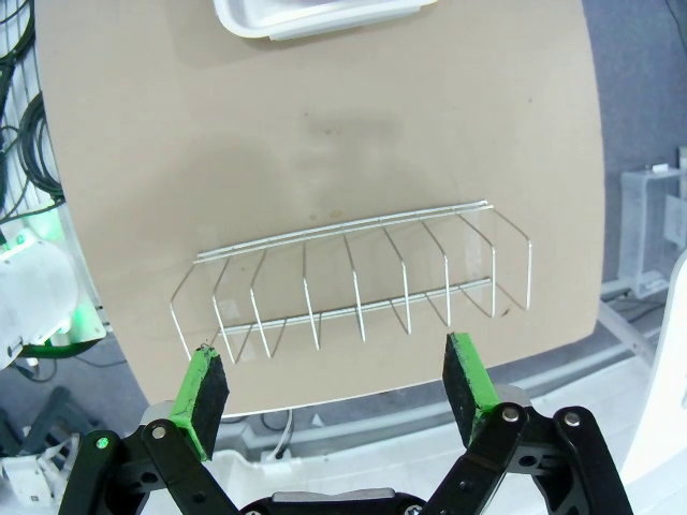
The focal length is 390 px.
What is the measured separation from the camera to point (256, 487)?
140.3cm

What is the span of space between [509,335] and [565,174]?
0.199 meters

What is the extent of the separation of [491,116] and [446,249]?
14.3 cm

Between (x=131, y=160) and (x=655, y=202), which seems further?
(x=655, y=202)

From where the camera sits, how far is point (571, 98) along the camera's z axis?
34.1cm

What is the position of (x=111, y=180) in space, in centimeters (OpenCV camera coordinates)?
(-23.8, -8.7, 34.6)

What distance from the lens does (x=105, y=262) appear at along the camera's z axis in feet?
1.230

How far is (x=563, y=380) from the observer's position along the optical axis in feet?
5.148

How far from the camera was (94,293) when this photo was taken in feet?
1.732

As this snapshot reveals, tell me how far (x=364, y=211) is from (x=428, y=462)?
135.3cm

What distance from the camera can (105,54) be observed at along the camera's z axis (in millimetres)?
299

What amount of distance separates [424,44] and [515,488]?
4.677 ft

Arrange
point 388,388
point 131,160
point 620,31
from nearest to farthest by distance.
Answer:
point 131,160 < point 388,388 < point 620,31

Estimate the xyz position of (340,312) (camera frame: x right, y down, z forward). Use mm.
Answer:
(-2, 49, 407)

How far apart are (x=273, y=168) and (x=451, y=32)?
0.711 feet

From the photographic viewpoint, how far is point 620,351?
1573 millimetres

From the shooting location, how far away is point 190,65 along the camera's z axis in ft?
1.030

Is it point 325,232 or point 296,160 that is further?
point 325,232

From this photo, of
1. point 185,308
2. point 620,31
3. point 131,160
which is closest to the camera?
point 131,160

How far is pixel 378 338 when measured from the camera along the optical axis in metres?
0.424

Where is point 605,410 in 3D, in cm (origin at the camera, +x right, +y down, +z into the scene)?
(114.1, 62.7, 134.5)

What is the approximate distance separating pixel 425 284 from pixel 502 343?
0.134 m

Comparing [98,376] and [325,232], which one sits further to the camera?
[98,376]
